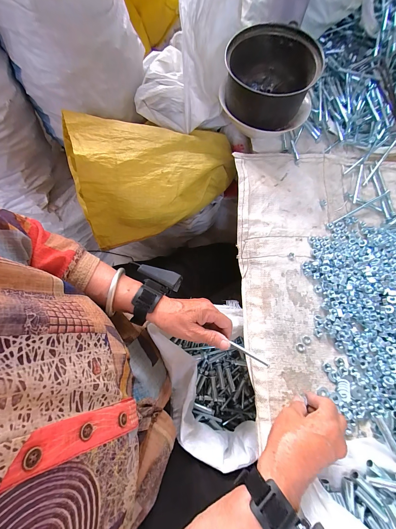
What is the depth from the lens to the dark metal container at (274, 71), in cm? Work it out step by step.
Opposite edges: (274, 23), (274, 131)
True span parallel to the image plane ≈ 22.1 cm
Span in the image = 131 − 23 = 108 px
Focal length ≈ 220 px
Depth = focal length × true span / span in the image = 220 × 22.1 / 108 = 45.0 cm
